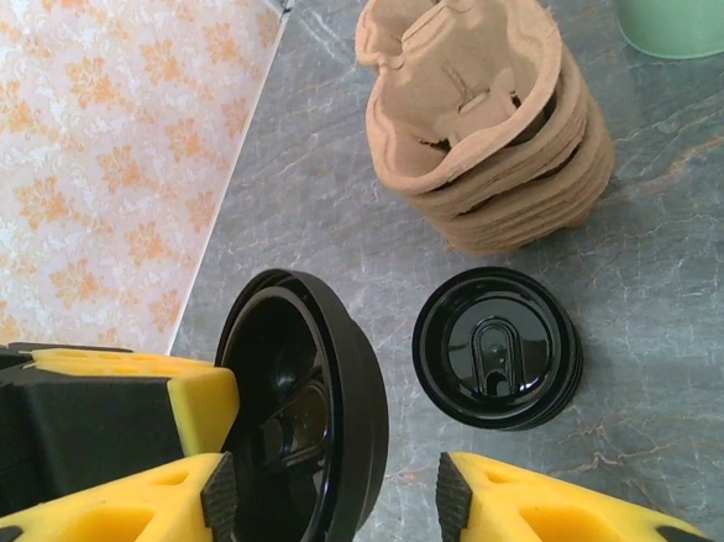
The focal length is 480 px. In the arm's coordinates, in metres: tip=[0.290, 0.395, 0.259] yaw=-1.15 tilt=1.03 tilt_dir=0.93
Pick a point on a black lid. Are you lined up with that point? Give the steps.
Black lid: pixel (497, 345)
Spot straight below the gripper: (607, 485)
Error right in the picture ~ -0.034 m
Error up in the picture ~ 0.076 m
Picture right, in the arm's axes = (cos(yaw), sin(yaw)) = (cos(-1.15), sin(-1.15)) = (0.408, -0.913)
Picture up, in the arm's axes = (-sin(yaw), cos(yaw)) = (0.913, 0.408)
Move = error right * picture right + error up * picture up = -0.034 * (0.408, -0.913) + 0.076 * (0.913, 0.408) = (0.056, 0.062) m
New position = tip + move = (0.290, 0.395) + (0.056, 0.062) = (0.346, 0.457) m
Distance to move = sqrt(0.056**2 + 0.062**2) = 0.084 m
Lined up (within 0.02 m)? 0.084 >= 0.02, so no
